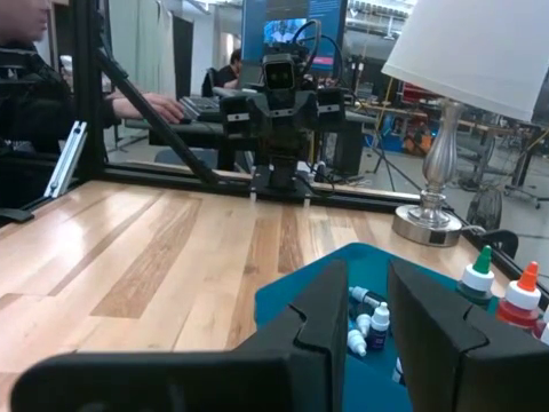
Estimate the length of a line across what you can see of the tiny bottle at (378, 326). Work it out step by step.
Actual size ≈ 4.7 cm
Edges: (374, 349), (384, 302)
Size in the image = sqrt((384 - 374)^2 + (349 - 302)^2) = 48 px
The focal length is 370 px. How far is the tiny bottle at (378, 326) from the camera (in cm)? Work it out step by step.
Depth = focal length * actual size / size in the image = 370 * 4.7 / 48 = 36.2 cm
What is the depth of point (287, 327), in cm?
6.6
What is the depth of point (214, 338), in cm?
35.5
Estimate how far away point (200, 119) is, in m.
1.139
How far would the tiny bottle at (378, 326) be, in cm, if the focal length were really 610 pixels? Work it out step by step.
Depth = focal length * actual size / size in the image = 610 * 4.7 / 48 = 59.7 cm
